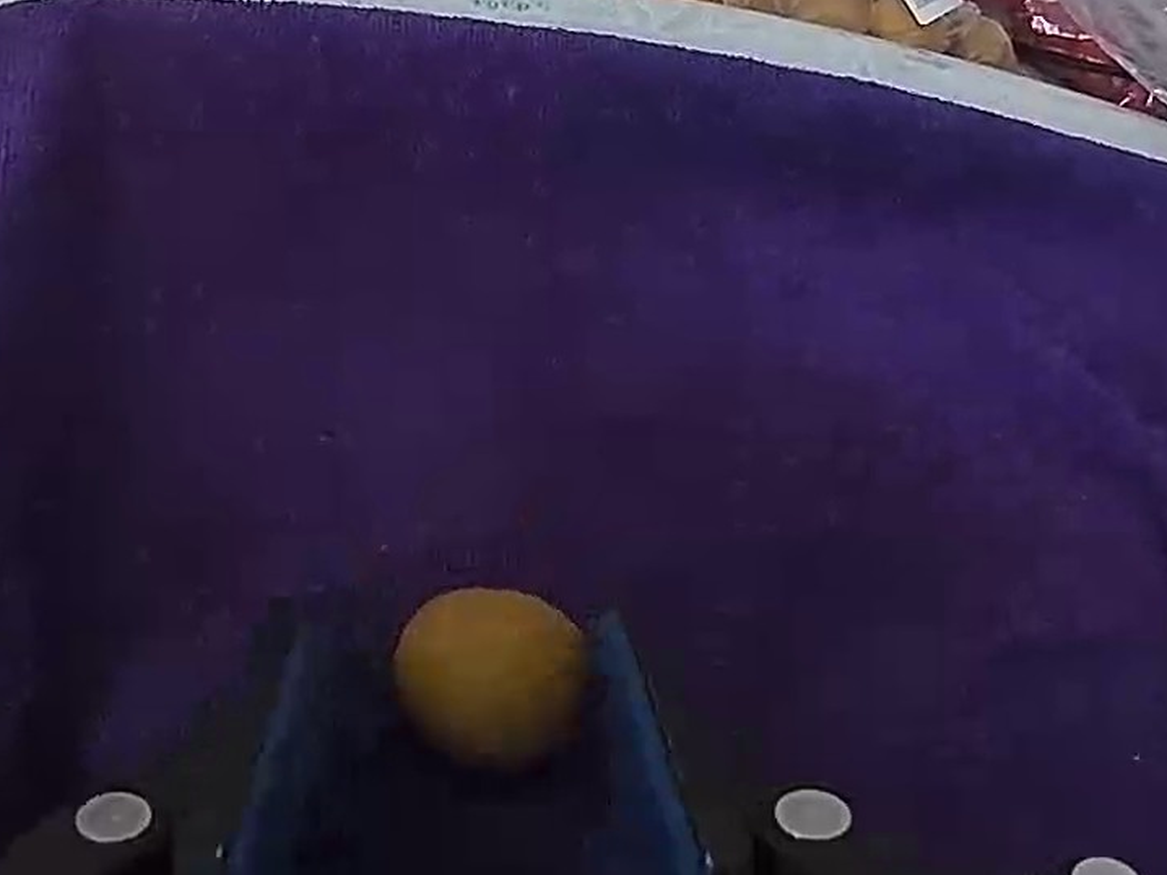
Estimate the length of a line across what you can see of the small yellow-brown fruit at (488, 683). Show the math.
Physical span ≈ 2.3 cm
Edges: (480, 767), (498, 588)
Span in pixels = √((498 - 480)² + (767 - 588)²) = 180 px
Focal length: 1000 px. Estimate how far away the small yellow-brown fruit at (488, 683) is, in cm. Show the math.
Distance from the camera = focal length × physical span / span in pixels = 1000 × 2.3 / 180 = 12.8 cm
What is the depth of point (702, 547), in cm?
15.5
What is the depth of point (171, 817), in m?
0.078
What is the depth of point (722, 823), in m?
0.077
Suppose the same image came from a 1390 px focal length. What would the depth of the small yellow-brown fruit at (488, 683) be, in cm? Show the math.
Distance from the camera = focal length × physical span / span in pixels = 1390 × 2.3 / 180 = 17.8 cm
